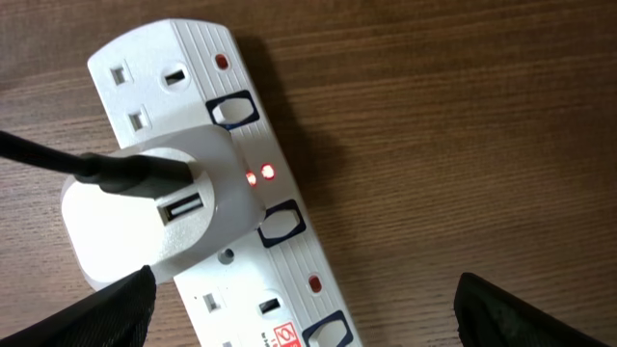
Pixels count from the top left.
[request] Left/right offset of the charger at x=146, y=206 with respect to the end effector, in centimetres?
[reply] 5.3cm to the left
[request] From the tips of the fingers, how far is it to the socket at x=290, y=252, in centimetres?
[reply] 4.4cm
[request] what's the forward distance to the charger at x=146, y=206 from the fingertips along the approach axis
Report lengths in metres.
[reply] 0.017m
